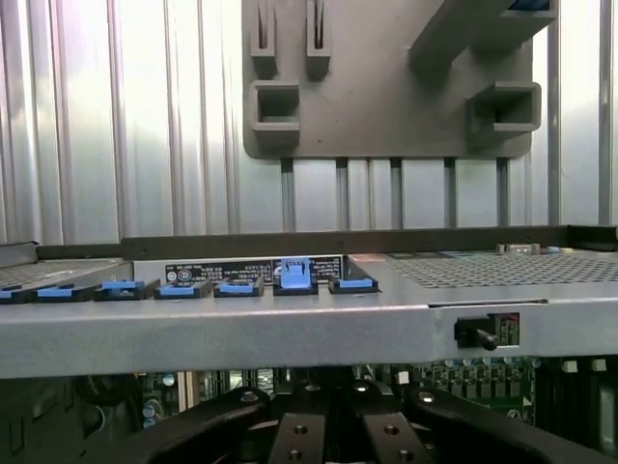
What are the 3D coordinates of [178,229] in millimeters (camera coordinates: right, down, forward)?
(-93, -5, 272)

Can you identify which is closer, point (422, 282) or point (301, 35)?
point (422, 282)

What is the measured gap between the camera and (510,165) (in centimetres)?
28.0

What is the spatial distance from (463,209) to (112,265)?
0.795ft

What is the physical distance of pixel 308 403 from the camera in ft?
0.324

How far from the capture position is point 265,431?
9.6 cm

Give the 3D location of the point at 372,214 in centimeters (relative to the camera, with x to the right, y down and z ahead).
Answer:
(4.7, -1.6, 27.7)

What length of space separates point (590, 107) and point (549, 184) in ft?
0.210

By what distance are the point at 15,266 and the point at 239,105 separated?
17.9 centimetres

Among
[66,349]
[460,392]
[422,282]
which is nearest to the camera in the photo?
[66,349]

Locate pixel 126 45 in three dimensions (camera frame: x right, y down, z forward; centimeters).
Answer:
(-12.7, -13.4, 26.5)

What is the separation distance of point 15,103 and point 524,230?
36.8cm

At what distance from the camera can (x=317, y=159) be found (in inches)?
10.71

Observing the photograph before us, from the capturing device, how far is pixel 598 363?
250 mm

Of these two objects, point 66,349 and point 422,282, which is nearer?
point 66,349

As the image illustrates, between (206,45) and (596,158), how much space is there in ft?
0.978

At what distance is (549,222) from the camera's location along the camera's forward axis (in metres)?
0.282

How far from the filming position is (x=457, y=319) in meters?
0.110

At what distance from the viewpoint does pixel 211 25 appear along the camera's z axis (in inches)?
10.47

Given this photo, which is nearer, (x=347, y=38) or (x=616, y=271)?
(x=616, y=271)

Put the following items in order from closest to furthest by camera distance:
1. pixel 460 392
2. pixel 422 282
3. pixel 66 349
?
pixel 66 349, pixel 422 282, pixel 460 392

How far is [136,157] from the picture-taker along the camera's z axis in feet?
0.882
